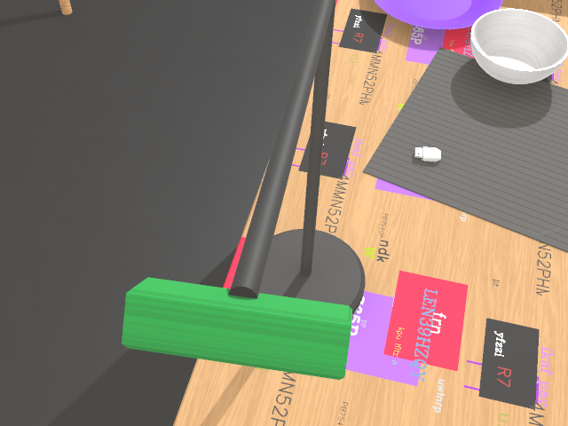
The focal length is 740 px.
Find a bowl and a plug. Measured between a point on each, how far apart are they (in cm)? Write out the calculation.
Bowl: at (518, 45), depth ≈ 100.9 cm
Plug: at (428, 153), depth ≈ 88.6 cm
Difference in the image plane ≈ 21.4 cm
Depth difference = 100.9 − 88.6 = 12.3 cm
Distance = √(difference in the image plane² + depth difference²) = √(21.4² + 12.3²) = 24.7 cm
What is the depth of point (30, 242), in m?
1.630
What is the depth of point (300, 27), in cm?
209.4
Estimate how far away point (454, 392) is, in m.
0.709
